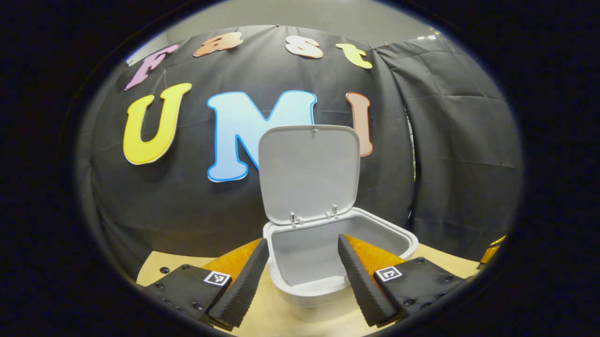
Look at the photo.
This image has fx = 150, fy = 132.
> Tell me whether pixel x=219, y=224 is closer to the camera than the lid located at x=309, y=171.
Nope
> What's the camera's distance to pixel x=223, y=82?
Approx. 16.0 in
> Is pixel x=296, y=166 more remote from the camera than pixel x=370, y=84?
Nope
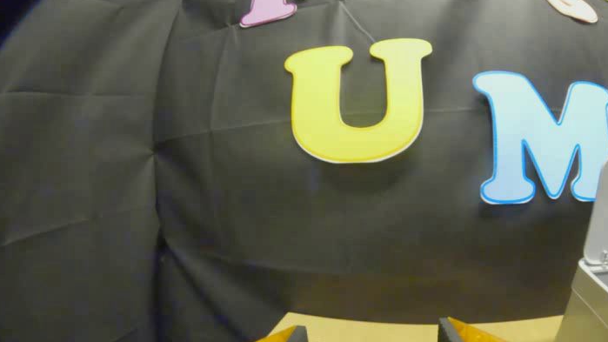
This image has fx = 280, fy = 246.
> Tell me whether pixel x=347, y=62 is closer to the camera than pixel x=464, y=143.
Nope
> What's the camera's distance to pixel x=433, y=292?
Approx. 21.0 in
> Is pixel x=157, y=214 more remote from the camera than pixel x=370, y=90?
Yep
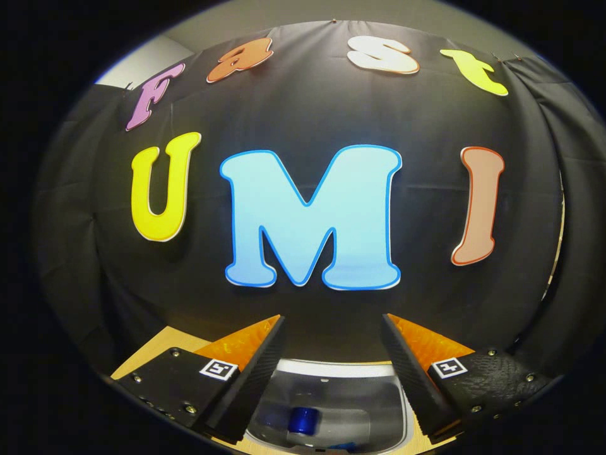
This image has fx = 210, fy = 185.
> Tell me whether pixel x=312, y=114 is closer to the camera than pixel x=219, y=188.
Yep
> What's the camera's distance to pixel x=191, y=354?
Approx. 2.8 in
